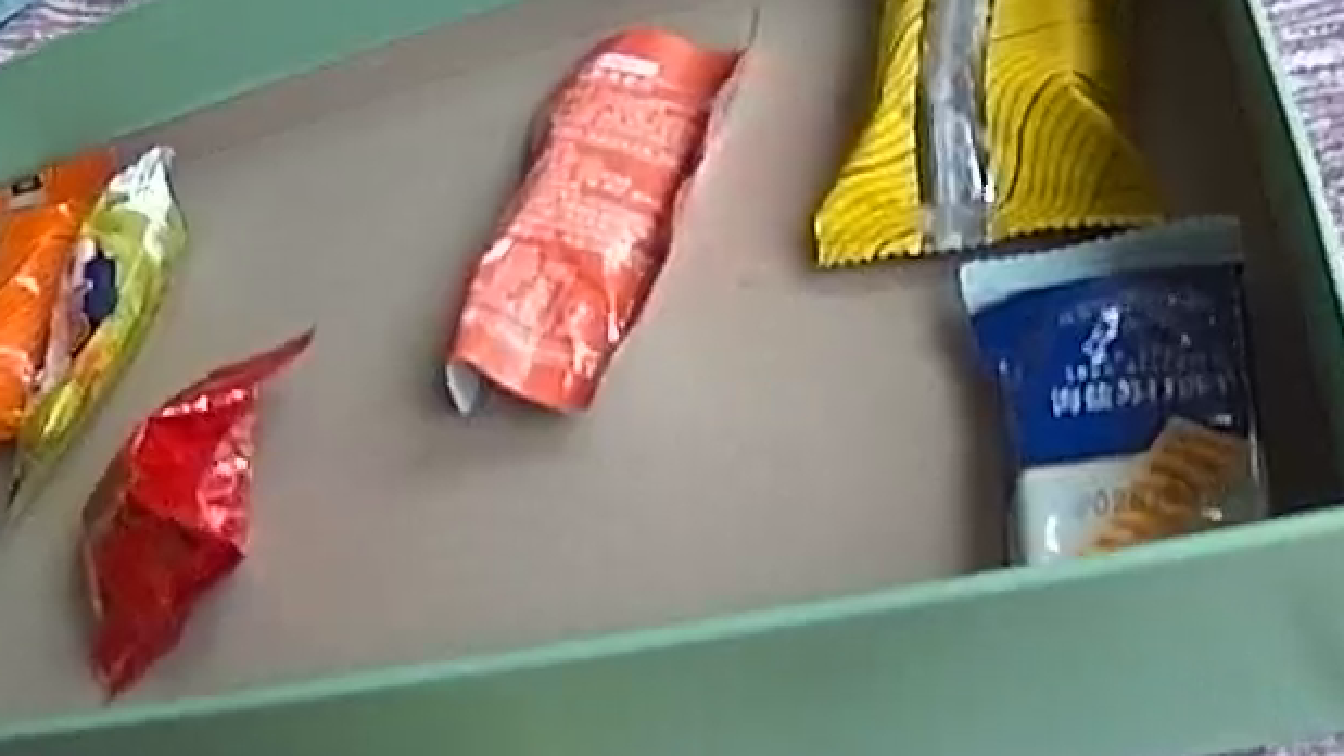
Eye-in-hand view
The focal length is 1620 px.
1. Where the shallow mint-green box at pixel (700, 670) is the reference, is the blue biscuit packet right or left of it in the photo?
right
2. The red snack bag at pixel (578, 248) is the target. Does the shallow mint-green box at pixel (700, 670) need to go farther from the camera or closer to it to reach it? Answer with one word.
farther
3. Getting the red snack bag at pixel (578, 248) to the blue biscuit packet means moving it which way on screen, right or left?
right
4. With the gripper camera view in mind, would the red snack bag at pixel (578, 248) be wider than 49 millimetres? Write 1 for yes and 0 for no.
0
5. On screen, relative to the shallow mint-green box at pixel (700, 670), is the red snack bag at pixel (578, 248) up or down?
up
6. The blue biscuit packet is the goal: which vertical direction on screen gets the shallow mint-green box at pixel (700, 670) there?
up
